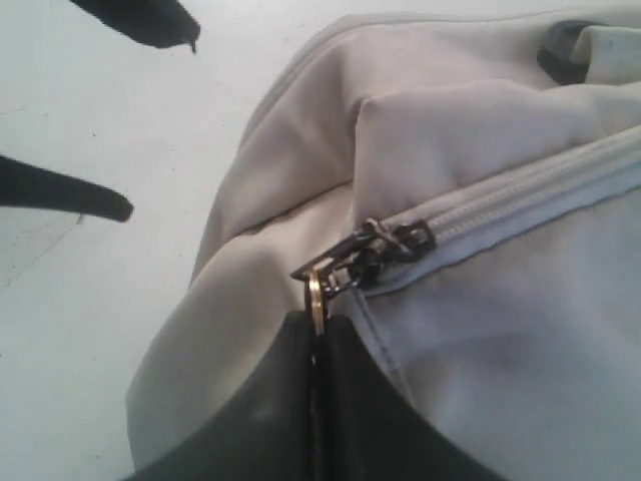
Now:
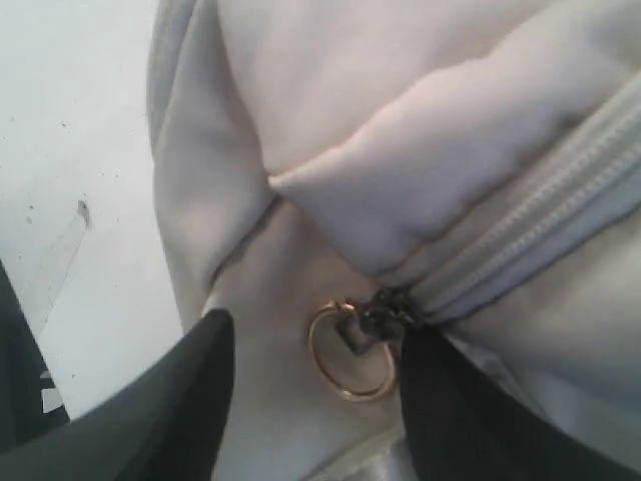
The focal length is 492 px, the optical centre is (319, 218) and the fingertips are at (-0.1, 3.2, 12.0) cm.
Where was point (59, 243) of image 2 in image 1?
[43, 229]
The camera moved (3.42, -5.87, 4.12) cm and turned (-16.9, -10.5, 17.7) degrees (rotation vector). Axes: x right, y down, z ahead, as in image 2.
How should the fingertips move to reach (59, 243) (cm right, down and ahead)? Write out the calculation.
Same point in image 1: (43, 229)
Lens distortion: small
Without the rotation = (43, 229) rotated by (16.9, 10.5, -17.7) degrees = (142, 154)
Shift in y = 154 - 243 = -89 px
Pixels from centre = 154 - 218 = -64 px
Depth = (focal length · move down - pixels from centre · move ahead) / shift = (492 · (-5.87) - (-64) · 4.12) / (-89) = (-2888.04 - (-263.68)) / (-89) = -2624.36 / (-89) = 29.5 cm
Right of the camera ≈ -15.3 cm
Down from the camera ≈ 1.4 cm
From the fingertips = (right, down, depth) - fingertips = (-15.3, 1.4, 29.5) - (-0.1, 3.2, 12.0) = (-15.2, -1.8, 17.5) cm
If I closed now, would that point be between the fingertips? no
